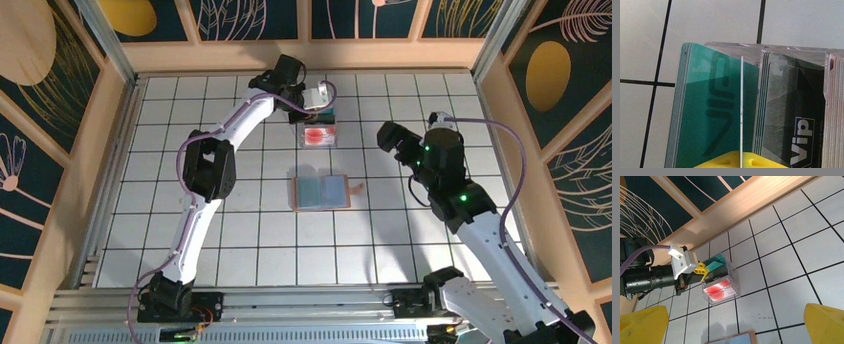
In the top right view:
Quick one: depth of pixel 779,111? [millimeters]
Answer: 101 millimeters
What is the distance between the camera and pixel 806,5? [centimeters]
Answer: 16.6 centimeters
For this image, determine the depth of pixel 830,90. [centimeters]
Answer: 9.9 centimeters
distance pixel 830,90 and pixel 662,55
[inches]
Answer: 6.4 inches
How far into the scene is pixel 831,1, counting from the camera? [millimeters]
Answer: 160 millimeters
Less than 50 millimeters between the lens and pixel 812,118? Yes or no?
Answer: no
